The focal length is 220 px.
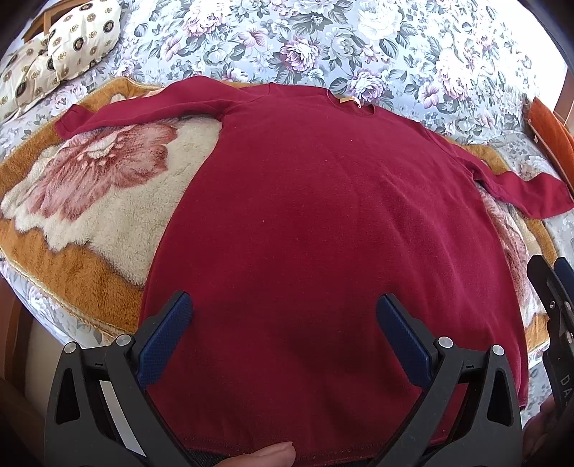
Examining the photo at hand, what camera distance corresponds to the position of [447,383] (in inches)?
1.67

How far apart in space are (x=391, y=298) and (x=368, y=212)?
3.41 inches

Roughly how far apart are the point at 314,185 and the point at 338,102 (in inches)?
11.34

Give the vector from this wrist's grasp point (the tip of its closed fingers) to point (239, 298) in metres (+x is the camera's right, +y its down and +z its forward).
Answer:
(-0.026, 0.002, -0.008)

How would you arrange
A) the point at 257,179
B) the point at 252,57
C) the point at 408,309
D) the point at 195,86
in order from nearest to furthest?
the point at 408,309
the point at 257,179
the point at 195,86
the point at 252,57

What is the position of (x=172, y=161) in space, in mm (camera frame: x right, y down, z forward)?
(-112, -73, 192)

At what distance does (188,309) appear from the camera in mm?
105

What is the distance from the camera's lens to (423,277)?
13.8 centimetres

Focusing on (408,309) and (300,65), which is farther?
(300,65)

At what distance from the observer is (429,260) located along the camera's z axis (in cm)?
14.7

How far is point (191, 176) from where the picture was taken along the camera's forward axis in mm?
186

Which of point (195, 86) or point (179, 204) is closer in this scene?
point (179, 204)

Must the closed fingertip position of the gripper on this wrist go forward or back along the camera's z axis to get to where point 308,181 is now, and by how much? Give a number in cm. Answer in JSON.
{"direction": "forward", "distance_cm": 5.2}

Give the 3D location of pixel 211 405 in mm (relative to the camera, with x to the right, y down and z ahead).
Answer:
(-39, 91, 88)

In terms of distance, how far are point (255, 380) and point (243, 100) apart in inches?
12.67

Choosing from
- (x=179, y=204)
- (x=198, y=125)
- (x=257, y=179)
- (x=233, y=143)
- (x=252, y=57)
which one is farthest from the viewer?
(x=252, y=57)

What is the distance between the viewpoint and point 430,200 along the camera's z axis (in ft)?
0.644

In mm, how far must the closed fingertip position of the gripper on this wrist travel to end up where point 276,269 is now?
15

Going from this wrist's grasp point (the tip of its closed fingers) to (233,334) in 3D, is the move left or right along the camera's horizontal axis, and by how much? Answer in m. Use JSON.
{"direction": "left", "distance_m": 0.028}

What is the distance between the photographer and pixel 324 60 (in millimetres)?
343

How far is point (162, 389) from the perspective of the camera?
0.086 meters

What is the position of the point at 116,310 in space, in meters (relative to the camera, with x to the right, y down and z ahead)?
(-0.121, 0.054, 0.119)

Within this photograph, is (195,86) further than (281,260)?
Yes

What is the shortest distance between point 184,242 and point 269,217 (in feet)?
0.203

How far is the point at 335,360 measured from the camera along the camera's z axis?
108 millimetres

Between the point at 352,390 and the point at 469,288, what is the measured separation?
141 millimetres
